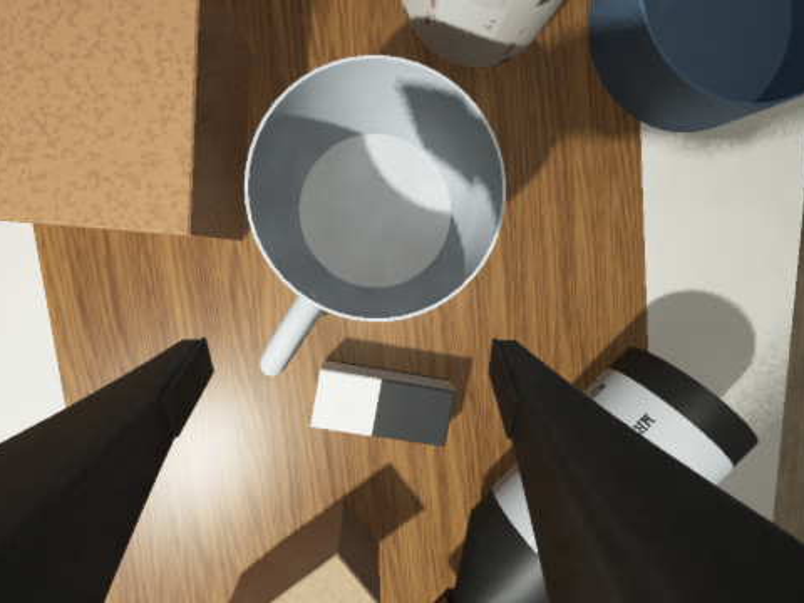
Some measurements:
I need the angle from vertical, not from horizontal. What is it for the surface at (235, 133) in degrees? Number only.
0

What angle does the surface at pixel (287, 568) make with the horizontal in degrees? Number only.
90

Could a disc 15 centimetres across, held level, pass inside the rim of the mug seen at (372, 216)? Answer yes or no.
No

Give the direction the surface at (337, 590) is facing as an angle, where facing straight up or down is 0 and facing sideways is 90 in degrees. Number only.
0

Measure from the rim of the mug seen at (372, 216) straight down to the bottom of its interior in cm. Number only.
7

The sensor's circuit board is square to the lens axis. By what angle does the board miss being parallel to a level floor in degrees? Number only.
7

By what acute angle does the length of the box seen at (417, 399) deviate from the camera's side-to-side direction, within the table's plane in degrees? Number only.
10

